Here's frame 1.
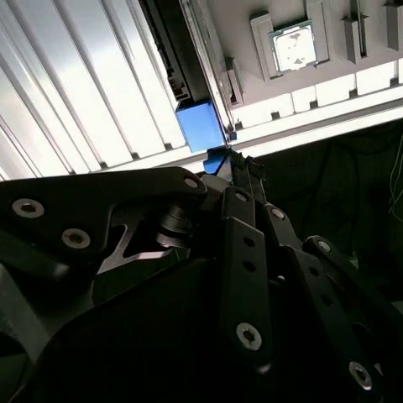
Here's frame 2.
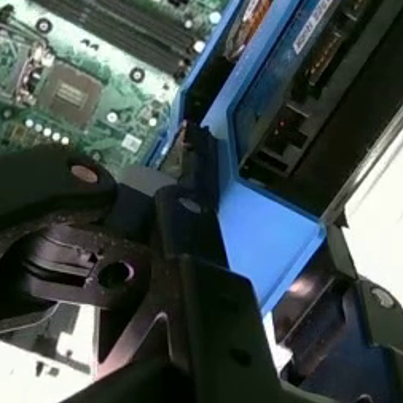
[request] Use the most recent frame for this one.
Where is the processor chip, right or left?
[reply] Left.
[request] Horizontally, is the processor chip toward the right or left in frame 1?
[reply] Right.
